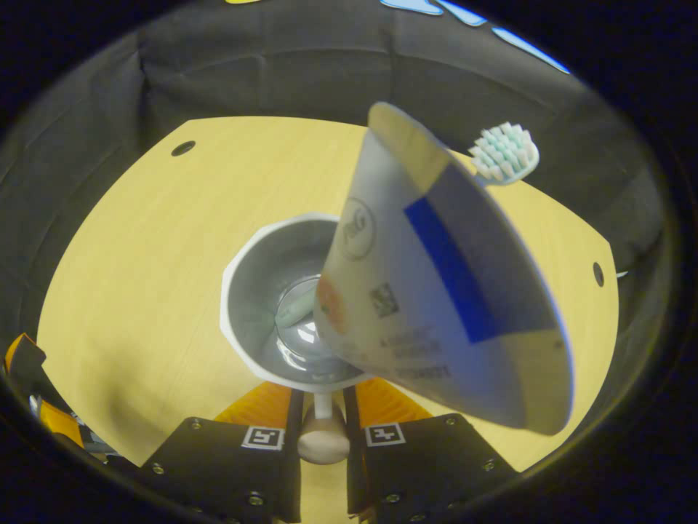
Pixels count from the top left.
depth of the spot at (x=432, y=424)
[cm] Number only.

7.0

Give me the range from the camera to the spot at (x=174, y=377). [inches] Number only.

6.0

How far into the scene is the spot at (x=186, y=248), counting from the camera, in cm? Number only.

21.4

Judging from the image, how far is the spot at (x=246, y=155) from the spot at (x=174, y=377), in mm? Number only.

337

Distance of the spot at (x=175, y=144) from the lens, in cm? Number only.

30.8

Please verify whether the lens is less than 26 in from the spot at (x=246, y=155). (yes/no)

yes

